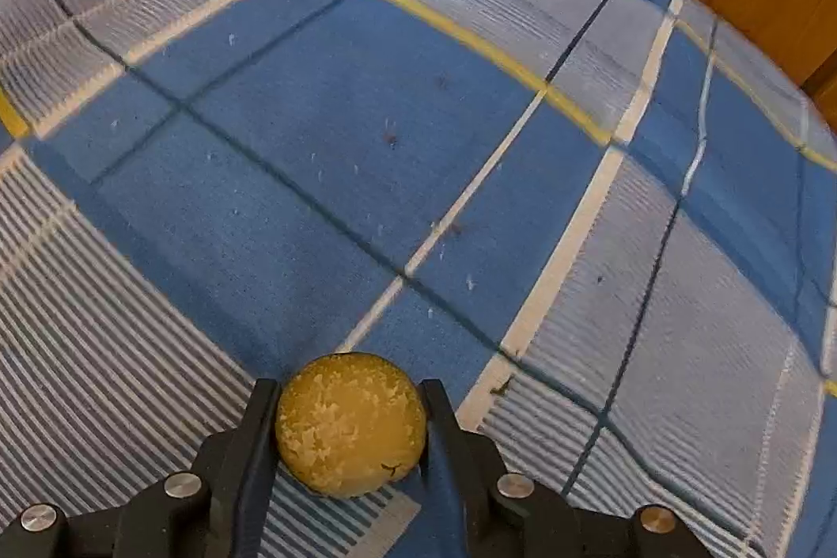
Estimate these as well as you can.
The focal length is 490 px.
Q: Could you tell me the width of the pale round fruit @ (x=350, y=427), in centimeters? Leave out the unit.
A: 3.3
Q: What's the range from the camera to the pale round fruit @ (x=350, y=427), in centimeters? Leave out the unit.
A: 9.9
